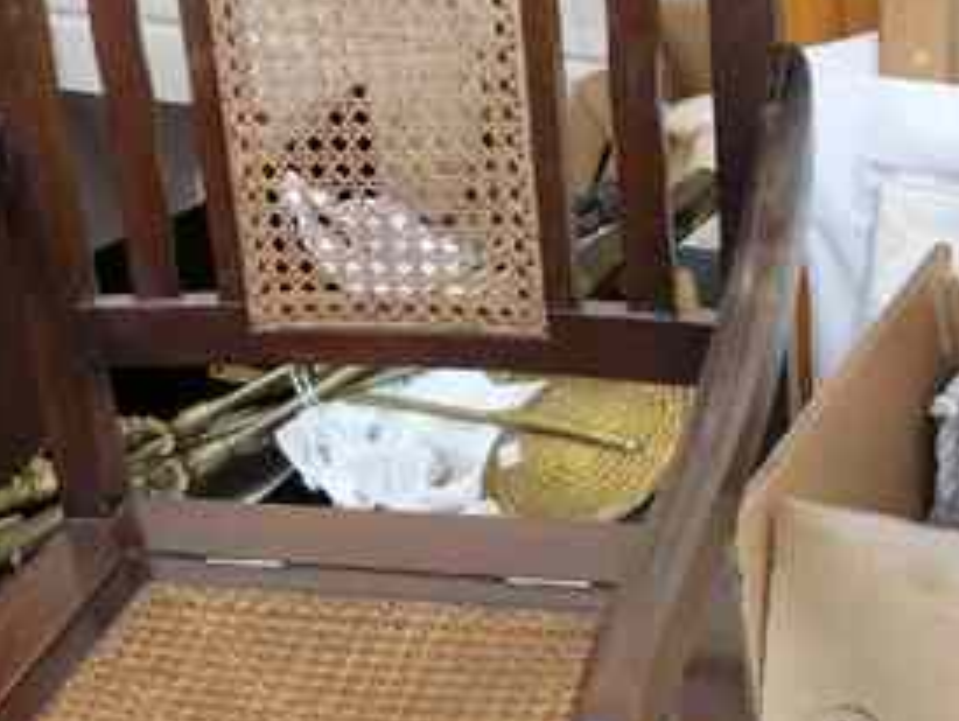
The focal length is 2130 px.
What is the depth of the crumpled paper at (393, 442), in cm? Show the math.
Edge pixels: (276, 442), (543, 388)
Real size ~ 21.8 cm
Size in pixels = sqrt((543 - 276)**2 + (442 - 388)**2) = 272 px
Distance = focal length * real size / size in pixels = 2130 * 21.8 / 272 = 170.7 cm
